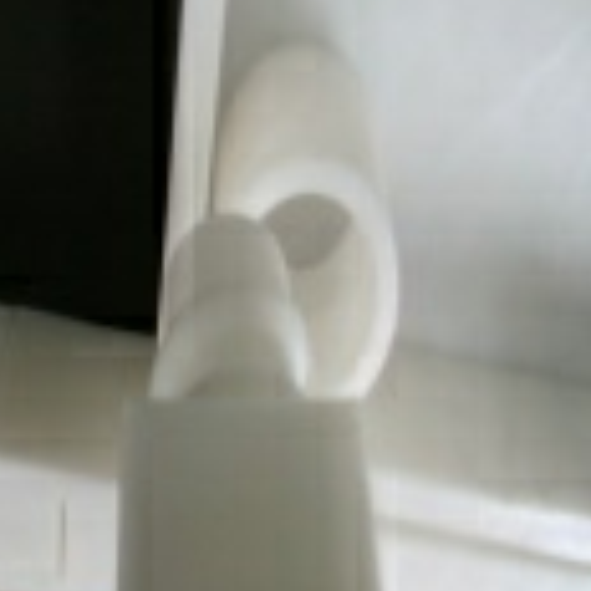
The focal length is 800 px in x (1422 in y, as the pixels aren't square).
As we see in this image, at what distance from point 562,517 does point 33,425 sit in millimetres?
107

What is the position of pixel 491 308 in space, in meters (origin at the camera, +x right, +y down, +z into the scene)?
(0.042, 0.002, 0.182)

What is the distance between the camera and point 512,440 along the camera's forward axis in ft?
0.570

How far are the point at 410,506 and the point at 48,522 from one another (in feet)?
0.239

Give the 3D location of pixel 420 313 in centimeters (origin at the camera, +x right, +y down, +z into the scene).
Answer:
(2.7, 0.2, 18.2)

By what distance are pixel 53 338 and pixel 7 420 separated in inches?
0.73

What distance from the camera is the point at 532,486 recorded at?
16.8cm

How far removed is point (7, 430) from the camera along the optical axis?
0.515ft

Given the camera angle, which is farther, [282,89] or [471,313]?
[471,313]

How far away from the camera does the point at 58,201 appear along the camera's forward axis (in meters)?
0.169

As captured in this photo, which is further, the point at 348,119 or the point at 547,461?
the point at 547,461

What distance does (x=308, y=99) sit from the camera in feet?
0.500

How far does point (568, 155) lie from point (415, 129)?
31 millimetres

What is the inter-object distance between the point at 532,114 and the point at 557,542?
0.049m

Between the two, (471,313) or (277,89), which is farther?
(471,313)

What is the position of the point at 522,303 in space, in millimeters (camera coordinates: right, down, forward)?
(49, 1, 182)

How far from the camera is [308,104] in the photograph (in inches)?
5.94

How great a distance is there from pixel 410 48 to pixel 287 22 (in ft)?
0.079

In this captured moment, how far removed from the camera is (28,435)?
0.157 meters

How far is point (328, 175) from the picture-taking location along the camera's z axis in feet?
0.463

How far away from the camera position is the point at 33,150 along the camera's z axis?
0.165 meters
